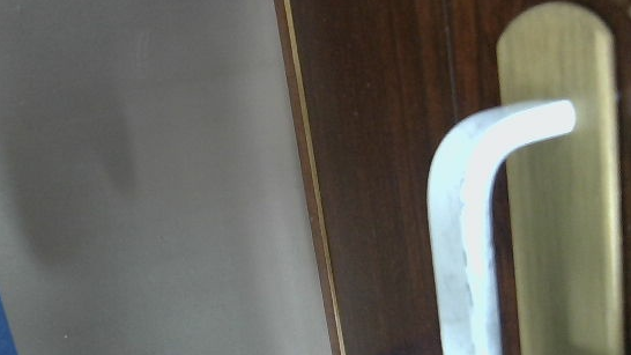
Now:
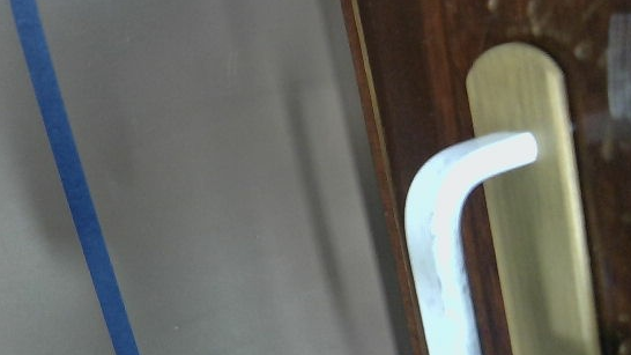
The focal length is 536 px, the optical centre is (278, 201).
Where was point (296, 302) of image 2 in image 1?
[206, 311]
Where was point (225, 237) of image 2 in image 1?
[128, 237]
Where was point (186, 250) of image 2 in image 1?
[81, 250]
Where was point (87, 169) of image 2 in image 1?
out of view
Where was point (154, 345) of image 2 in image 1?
out of view
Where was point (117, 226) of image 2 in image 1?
out of view
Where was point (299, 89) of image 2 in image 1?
[219, 78]
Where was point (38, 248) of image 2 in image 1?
out of view
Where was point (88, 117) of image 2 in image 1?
out of view
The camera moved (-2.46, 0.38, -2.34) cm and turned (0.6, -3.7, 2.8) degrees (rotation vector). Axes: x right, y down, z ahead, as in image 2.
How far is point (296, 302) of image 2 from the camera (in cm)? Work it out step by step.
Match in image 1: (206, 311)
Lens distortion: small
Without the rotation = (206, 311) rotated by (-0.6, 3.7, -2.8) degrees = (246, 319)
Shift in x = 246 − 296 = -50 px
Pixels from centre = 246 − 278 = -32 px
Depth = (focal length × move right − pixels from centre × move ahead) ÷ shift = (536 × (-2.46) − (-32) × (-2.34)) ÷ (-50) = (-1318.56 − 74.88) ÷ (-50) = -1393.44 ÷ (-50) = 27.9 cm
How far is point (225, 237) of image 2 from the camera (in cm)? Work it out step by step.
Match in image 1: (128, 237)
Lens distortion: small
Without the rotation = (128, 237) rotated by (-0.6, 3.7, -2.8) degrees = (167, 248)
Shift in x = 167 − 225 = -58 px
Pixels from centre = 167 − 278 = -111 px
Depth = (focal length × move right − pixels from centre × move ahead) ÷ shift = (536 × (-2.46) − (-111) × (-2.34)) ÷ (-58) = (-1318.56 − 259.74) ÷ (-58) = -1578.3 ÷ (-58) = 27.2 cm
